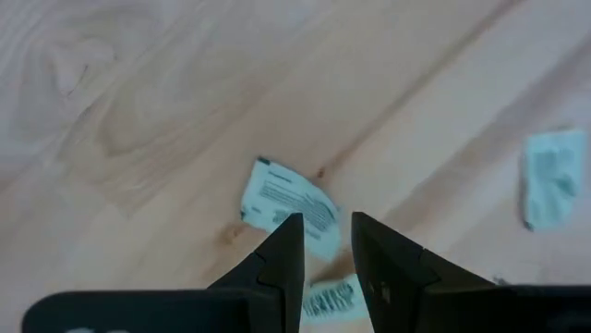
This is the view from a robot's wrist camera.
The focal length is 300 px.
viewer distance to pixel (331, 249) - 16.6 centimetres
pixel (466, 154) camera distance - 16.7 centimetres
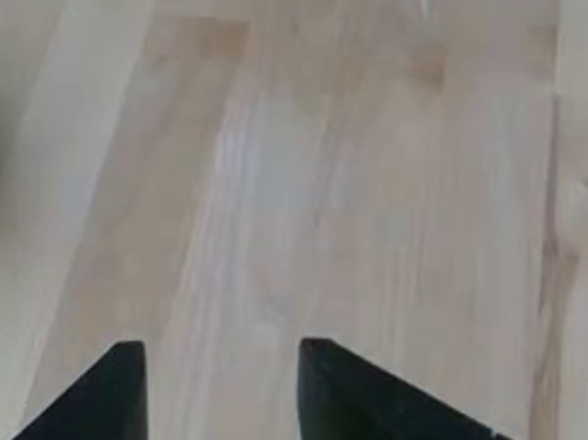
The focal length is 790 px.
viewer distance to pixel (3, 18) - 38.1 centimetres
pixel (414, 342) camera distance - 31.5 centimetres
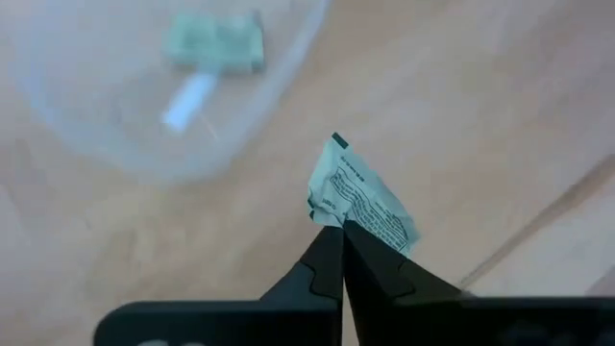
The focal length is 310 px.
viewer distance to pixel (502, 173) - 18.5 centimetres
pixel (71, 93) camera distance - 16.3 centimetres
